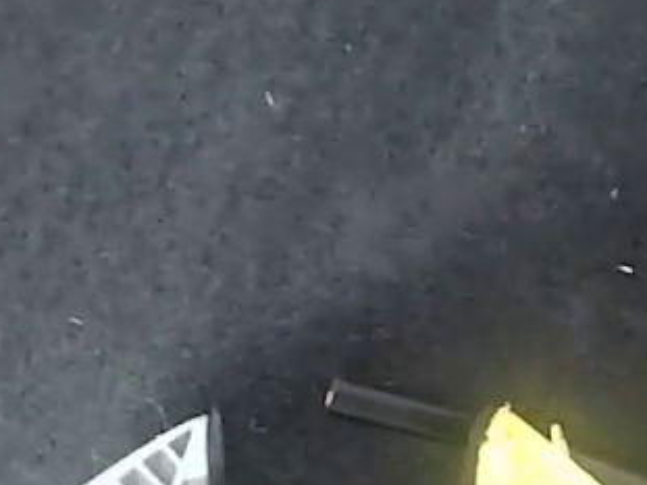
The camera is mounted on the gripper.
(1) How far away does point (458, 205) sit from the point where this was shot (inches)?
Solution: 4.2 in
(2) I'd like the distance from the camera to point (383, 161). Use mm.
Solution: 106 mm
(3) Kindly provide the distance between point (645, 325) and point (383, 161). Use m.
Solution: 0.036 m
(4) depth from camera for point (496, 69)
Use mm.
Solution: 105 mm
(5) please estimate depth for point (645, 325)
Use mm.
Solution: 109 mm
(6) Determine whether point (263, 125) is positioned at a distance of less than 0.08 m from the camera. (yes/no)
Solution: no
